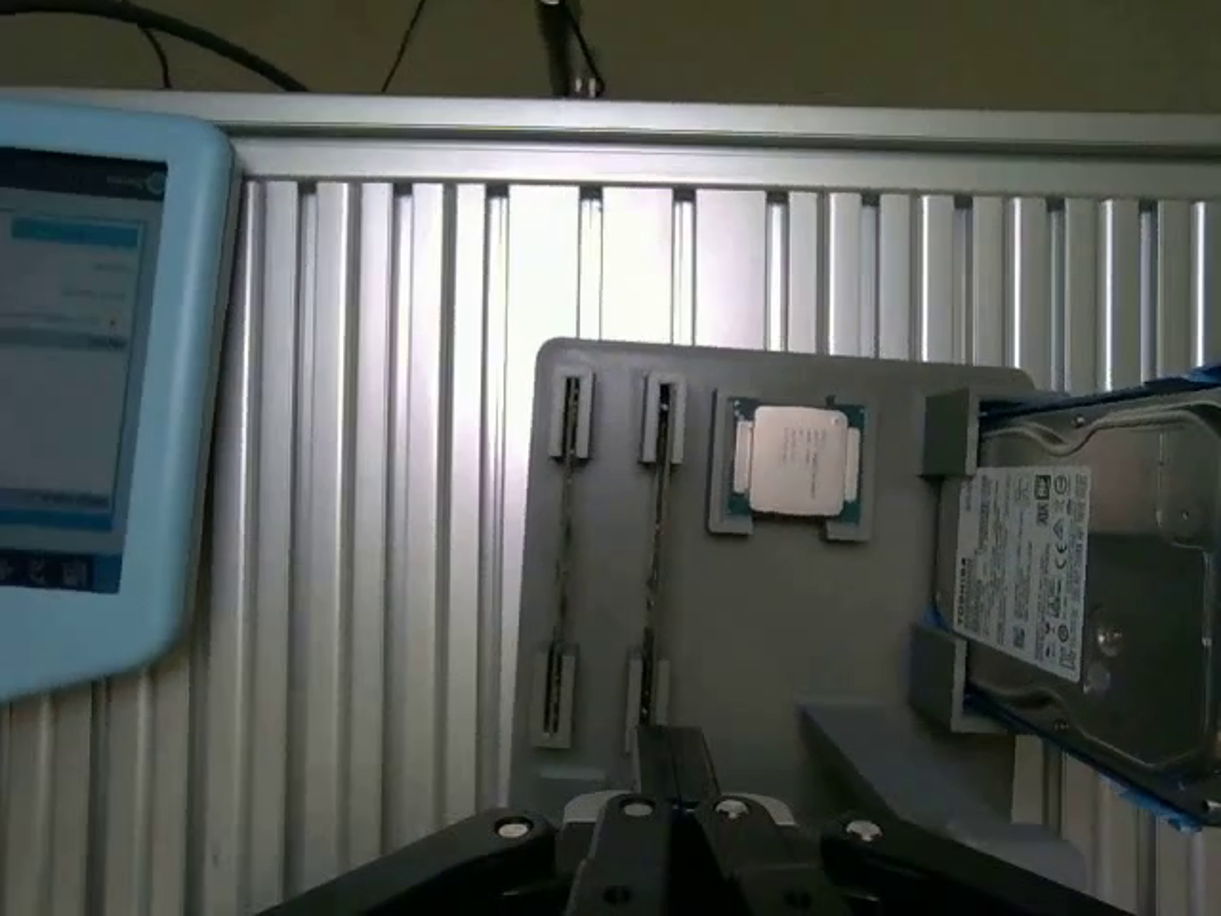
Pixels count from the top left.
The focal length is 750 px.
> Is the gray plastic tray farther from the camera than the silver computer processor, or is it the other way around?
gray plastic tray
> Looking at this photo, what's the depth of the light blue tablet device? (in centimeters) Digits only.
28.2
